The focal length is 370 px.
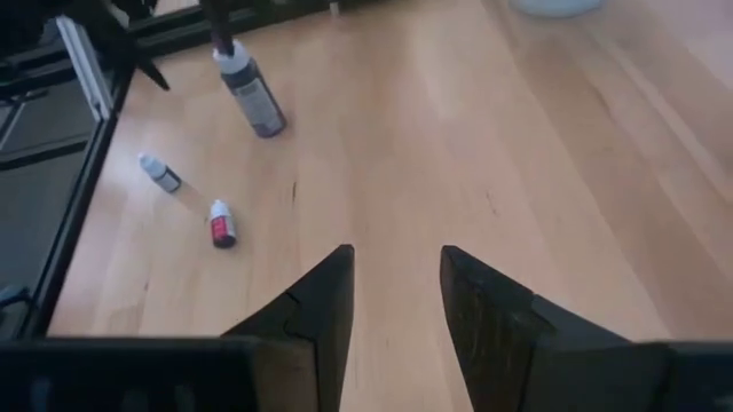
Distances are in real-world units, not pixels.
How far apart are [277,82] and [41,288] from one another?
0.311 m

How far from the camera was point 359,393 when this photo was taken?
24.7 cm

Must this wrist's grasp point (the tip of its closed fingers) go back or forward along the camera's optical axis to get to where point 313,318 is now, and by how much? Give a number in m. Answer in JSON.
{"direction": "back", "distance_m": 0.043}

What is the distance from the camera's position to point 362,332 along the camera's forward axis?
0.268 meters

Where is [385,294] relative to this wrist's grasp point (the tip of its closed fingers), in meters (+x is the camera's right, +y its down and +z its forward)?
(0.004, 0.049, 0.169)

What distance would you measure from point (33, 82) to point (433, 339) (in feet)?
2.151

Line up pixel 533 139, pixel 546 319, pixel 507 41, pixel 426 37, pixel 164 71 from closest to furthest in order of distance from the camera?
pixel 546 319
pixel 533 139
pixel 507 41
pixel 426 37
pixel 164 71

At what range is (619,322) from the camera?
237 mm

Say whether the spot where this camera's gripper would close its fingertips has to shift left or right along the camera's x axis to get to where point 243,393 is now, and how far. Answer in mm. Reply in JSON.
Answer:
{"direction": "left", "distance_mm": 23}

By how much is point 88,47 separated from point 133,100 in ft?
0.254

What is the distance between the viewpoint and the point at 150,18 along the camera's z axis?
1.769 feet

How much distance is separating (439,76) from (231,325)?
1.010 feet

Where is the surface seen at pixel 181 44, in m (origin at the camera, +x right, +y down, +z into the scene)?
(-0.258, -0.225, 0.518)

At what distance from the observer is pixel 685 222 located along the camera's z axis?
0.260m

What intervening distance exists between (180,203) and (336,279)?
33.9 cm

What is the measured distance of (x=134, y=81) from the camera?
0.508m

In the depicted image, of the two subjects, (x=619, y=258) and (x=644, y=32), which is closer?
(x=619, y=258)

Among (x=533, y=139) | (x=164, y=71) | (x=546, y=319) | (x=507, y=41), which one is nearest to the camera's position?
(x=546, y=319)

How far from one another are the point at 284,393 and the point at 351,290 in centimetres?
4.5

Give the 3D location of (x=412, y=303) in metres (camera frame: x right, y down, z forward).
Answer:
(0.034, 0.072, 0.271)

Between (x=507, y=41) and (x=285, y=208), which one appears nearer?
(x=285, y=208)

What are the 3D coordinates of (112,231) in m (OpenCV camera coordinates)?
(-0.253, 0.028, 0.369)

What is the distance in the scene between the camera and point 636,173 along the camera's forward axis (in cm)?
28.7

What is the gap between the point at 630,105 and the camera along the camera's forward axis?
320 millimetres

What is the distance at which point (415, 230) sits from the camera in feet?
0.988

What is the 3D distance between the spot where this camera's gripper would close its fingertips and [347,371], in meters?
0.177

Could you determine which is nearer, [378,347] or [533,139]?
[378,347]
